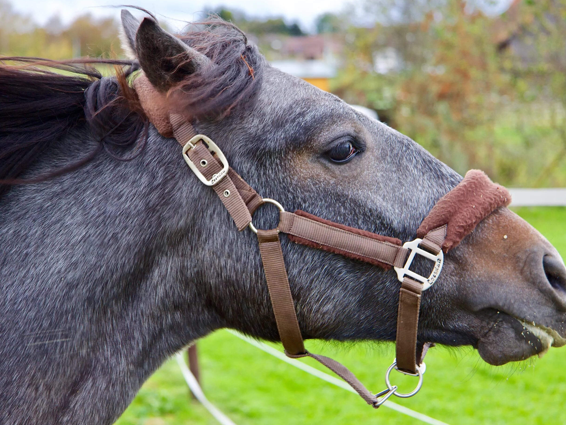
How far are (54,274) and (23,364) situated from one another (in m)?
0.26

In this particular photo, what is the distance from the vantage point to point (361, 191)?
157 cm

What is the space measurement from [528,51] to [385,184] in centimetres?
1083

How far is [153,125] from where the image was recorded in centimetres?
158

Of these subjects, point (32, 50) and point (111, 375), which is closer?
point (111, 375)

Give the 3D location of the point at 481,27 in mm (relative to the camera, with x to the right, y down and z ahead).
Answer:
(4432, -4140, 11443)

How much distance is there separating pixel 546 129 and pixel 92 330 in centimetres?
1143

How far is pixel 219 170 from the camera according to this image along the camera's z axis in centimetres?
151

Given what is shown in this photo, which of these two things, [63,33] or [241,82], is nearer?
[241,82]

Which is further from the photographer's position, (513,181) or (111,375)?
(513,181)

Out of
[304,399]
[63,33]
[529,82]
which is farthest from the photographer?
[63,33]

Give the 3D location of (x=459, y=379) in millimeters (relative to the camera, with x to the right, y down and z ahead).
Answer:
(1648, 1560, 4764)

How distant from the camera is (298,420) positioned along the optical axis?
406 centimetres

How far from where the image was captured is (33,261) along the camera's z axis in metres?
1.46

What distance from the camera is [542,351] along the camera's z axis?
1604 millimetres

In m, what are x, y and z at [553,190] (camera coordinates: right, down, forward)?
(1.69, -0.14, 3.18)

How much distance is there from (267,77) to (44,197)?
78 cm

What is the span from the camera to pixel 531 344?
159 cm

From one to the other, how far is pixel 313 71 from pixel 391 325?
54.1 ft

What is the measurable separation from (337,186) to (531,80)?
1052 centimetres

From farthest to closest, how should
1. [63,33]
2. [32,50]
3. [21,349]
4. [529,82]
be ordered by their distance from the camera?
[63,33], [32,50], [529,82], [21,349]

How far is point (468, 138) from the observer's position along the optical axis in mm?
11652

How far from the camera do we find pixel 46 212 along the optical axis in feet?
4.96
